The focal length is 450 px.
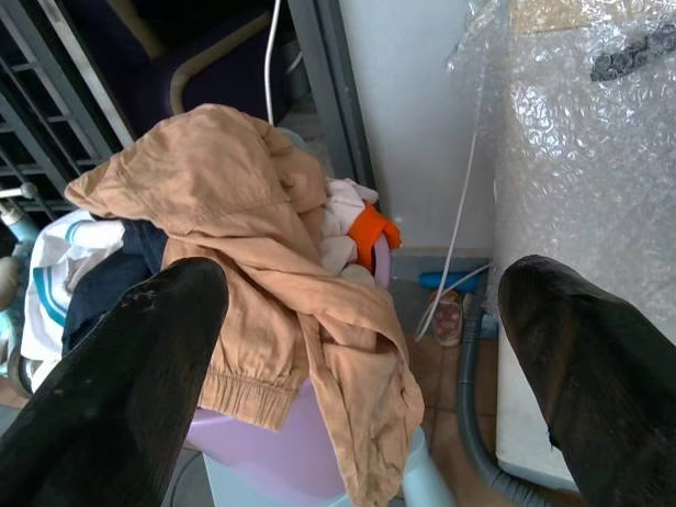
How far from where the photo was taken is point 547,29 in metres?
0.308

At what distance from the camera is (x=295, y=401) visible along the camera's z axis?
1.407ft

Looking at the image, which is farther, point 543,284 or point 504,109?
point 504,109

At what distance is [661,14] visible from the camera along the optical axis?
282mm

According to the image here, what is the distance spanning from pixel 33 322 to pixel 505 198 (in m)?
0.429

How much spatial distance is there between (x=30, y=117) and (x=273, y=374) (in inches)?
40.18

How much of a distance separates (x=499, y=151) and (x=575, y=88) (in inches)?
2.74

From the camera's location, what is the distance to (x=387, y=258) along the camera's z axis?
50.2 centimetres

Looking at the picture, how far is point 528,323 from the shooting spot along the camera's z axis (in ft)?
0.295

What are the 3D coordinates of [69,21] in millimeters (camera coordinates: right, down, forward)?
(-542, -469, 912)

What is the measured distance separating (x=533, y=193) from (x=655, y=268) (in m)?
0.109

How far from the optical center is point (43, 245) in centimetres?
45.0

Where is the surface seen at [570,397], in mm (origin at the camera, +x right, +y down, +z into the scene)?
(39, 24, 76)

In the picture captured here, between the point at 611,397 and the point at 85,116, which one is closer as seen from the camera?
the point at 611,397

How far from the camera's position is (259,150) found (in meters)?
0.446

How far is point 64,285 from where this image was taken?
40.6 centimetres

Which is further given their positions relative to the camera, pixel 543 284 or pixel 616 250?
pixel 616 250
